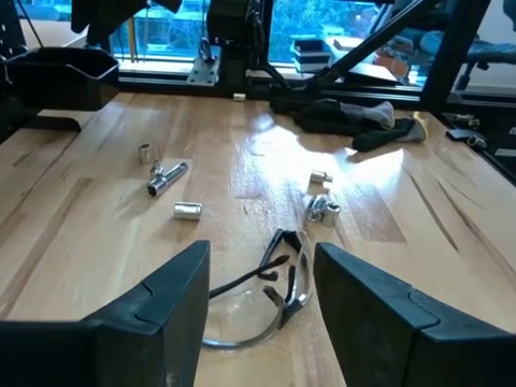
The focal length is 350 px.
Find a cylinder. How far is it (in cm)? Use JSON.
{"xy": [188, 210], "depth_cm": 34.4}
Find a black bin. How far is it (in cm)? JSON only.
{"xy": [63, 76], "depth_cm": 38.7}
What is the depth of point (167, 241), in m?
0.324
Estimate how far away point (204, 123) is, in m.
0.536
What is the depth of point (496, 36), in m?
1.904
